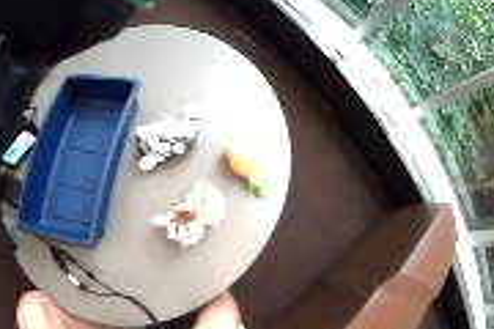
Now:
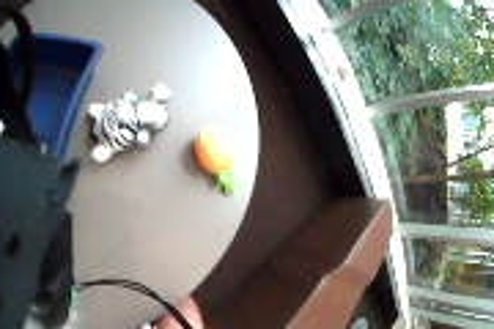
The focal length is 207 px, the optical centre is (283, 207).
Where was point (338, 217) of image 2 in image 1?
[394, 226]
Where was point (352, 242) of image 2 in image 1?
[409, 249]
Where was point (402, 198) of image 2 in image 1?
[469, 205]
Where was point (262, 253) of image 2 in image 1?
[316, 269]
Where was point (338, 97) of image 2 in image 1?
[377, 103]
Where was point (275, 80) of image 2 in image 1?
[316, 100]
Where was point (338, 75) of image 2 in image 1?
[374, 83]
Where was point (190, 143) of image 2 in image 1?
[222, 152]
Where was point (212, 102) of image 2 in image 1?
[241, 118]
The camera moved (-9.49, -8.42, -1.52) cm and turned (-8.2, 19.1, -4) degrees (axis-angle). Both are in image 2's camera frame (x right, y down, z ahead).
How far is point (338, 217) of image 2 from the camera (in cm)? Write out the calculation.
Same point in image 1: (394, 226)
Lens distortion: too large to triangulate
Depth ≈ 124.0 cm
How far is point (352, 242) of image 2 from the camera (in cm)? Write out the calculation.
Same point in image 1: (409, 249)
Lens distortion: too large to triangulate
Depth ≈ 99.0 cm
